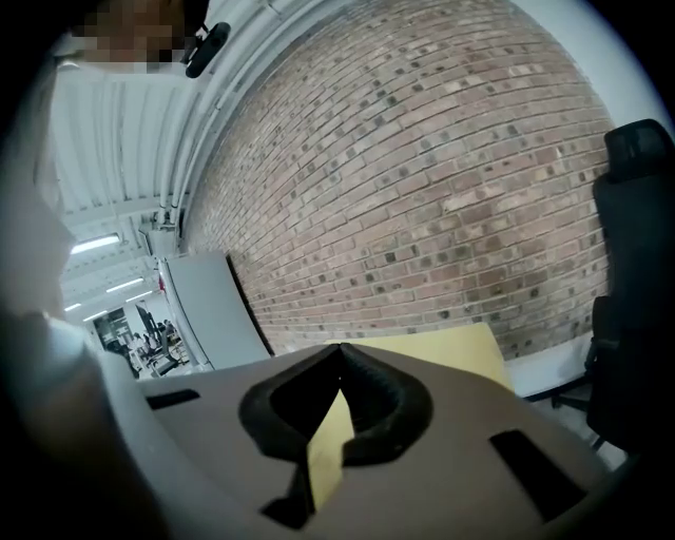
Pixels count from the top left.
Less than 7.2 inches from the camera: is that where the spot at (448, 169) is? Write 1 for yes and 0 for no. 0
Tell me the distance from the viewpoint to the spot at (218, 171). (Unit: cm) Looks like 114 centimetres.
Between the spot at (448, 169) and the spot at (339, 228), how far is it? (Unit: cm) I get 50 centimetres.
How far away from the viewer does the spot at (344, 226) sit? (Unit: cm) Somewhere near 69 centimetres.
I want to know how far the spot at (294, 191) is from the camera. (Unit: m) Estimated at 0.78 metres.
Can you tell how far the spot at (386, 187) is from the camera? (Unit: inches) I'd say 22 inches.
